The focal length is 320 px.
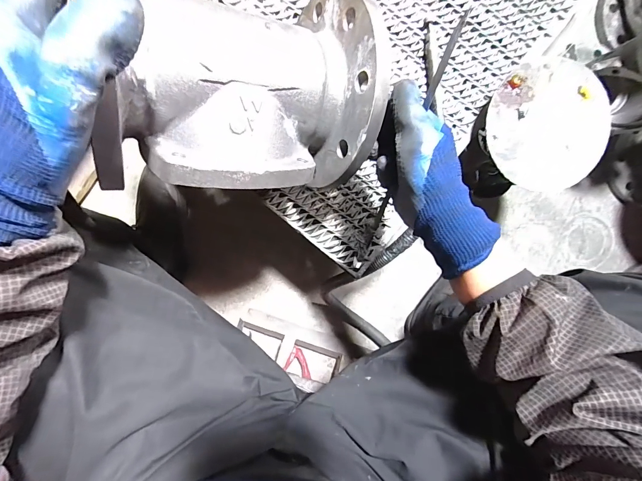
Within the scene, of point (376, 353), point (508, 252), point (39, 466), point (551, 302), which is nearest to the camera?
point (551, 302)

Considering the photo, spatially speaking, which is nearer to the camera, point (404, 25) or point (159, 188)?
point (404, 25)

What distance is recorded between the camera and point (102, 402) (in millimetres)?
253

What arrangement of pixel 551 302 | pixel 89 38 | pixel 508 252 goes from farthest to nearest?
pixel 508 252, pixel 551 302, pixel 89 38

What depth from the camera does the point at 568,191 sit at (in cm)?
67.6

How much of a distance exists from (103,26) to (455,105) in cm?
42.3

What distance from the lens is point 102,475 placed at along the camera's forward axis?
0.852ft

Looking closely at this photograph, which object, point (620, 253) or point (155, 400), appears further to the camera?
point (620, 253)

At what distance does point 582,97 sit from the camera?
1.357ft

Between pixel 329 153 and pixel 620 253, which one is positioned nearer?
pixel 329 153

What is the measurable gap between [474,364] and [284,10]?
47.1 centimetres

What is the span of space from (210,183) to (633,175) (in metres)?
0.833

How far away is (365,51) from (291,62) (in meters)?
0.064

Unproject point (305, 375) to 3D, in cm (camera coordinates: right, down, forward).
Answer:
(-3.2, 28.5, 67.9)

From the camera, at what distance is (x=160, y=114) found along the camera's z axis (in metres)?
0.242

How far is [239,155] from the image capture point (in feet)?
0.856

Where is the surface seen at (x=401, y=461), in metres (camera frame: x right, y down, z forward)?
(0.077, 0.210, 0.306)

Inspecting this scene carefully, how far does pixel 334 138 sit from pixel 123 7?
19.8 cm

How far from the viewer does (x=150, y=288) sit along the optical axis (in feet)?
1.050

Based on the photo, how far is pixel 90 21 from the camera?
0.155 metres

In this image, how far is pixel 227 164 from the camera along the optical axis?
25.6cm

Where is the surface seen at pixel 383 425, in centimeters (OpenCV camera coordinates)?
(6.6, 19.5, 33.8)

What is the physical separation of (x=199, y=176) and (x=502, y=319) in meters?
0.250
